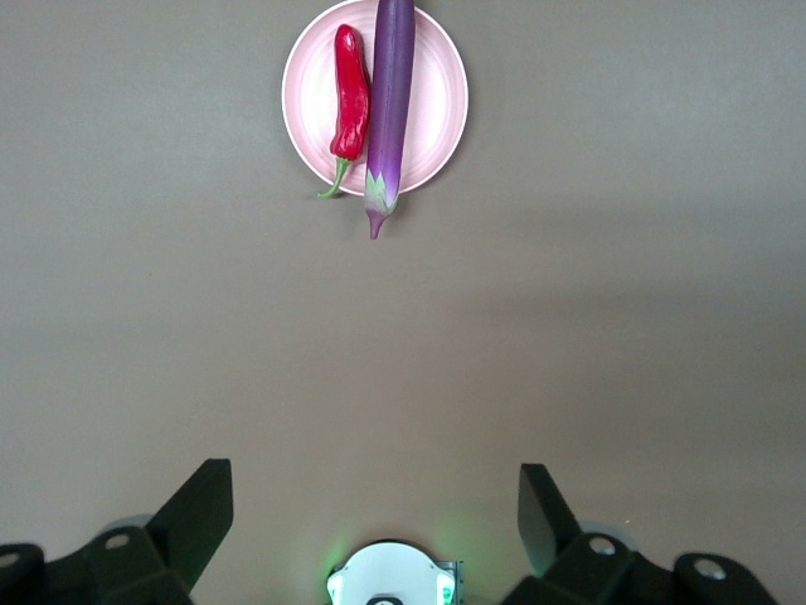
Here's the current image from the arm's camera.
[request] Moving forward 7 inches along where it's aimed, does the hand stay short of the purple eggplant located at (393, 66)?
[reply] yes
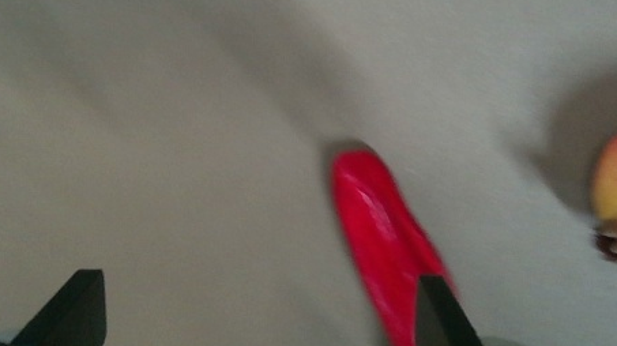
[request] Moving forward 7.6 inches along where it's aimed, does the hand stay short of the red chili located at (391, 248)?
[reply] no
